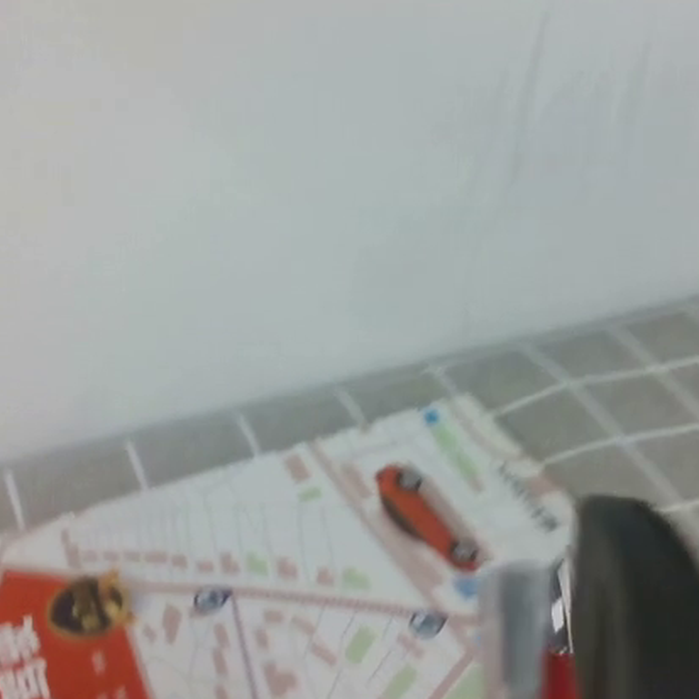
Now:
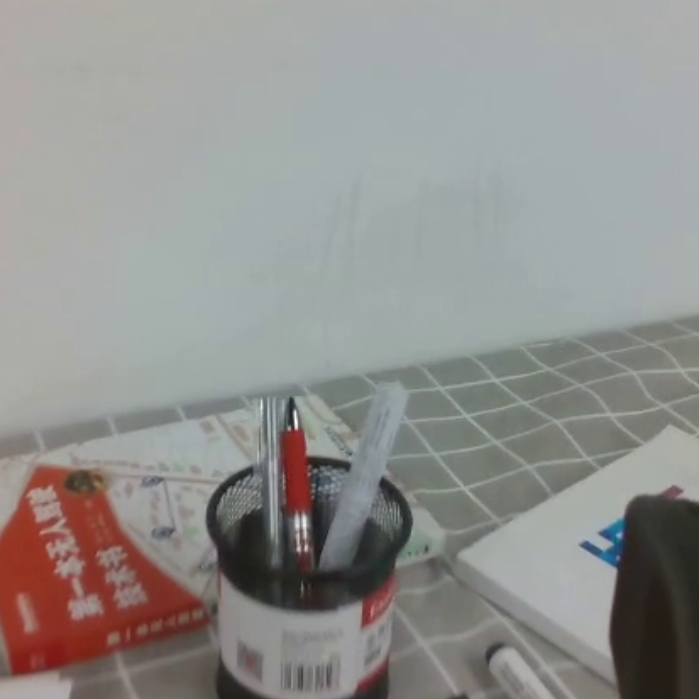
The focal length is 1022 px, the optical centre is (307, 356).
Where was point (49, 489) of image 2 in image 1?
[26, 628]
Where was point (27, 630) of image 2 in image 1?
out of view
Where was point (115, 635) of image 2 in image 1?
out of view
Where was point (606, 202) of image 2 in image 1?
out of view
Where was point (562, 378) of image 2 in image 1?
out of view
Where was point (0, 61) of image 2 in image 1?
out of view
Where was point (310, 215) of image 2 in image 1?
[463, 95]
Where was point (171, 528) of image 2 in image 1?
out of view
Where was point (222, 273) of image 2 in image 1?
[311, 202]
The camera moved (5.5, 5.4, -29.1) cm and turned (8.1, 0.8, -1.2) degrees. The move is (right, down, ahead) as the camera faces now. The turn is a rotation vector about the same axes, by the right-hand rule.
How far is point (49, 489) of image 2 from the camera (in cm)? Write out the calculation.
Match in image 1: (26, 628)
Lens distortion: small
With the camera's turn undone = (26, 628) rotated by (-8.1, -0.8, 1.2) degrees = (-11, 785)
Parallax in y = 785 - 489 = 296 px
Pixels from centre = 785 - 356 = 429 px
Depth = (focal length * move down - pixels from centre * move ahead) / parallax = (1022 * 5.4 - 429 * (-29.1)) / 296 = (5518.8 - (-12483.9)) / 296 = 18002.7 / 296 = 60.8 cm
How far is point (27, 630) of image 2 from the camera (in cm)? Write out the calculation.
Match in image 1: out of view, so can't triangulate
Depth: about 50.5 cm
